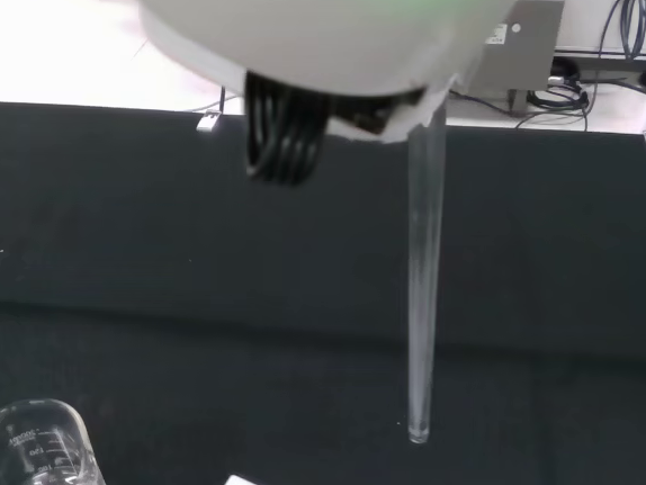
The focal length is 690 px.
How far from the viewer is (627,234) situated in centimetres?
63.6

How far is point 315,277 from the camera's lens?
1.955 feet

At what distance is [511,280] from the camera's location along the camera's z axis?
0.59 m

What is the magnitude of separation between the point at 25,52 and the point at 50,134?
1.88 m

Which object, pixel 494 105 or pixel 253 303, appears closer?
pixel 253 303

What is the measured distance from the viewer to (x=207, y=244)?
0.63 metres

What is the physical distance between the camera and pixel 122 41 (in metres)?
2.49

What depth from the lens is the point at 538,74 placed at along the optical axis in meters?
2.21

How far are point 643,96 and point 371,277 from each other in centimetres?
215.6

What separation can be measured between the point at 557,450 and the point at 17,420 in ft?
1.11

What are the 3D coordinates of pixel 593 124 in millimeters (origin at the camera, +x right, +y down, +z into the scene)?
(880, -386, 2253)

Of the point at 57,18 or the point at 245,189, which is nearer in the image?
the point at 245,189

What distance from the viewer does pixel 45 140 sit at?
77.3 centimetres

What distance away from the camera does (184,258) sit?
0.62 metres

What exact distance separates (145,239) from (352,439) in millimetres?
284

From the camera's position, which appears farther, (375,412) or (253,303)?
(253,303)

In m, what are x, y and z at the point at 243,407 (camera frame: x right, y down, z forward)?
(-0.057, 0.118, 0.493)

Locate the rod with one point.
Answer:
[423, 279]
